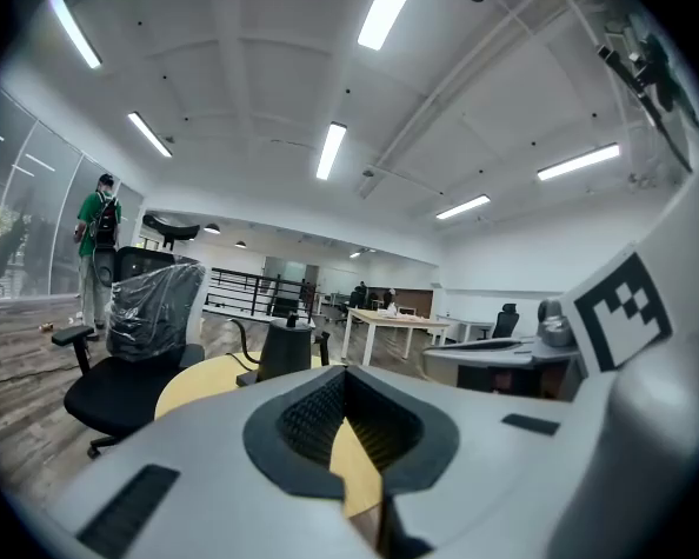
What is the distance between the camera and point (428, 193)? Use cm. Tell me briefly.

The distance from the camera to point (428, 193) is 353 centimetres.

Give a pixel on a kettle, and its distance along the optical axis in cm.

(284, 348), 36 centimetres

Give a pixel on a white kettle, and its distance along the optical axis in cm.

I can't find the white kettle in this picture.

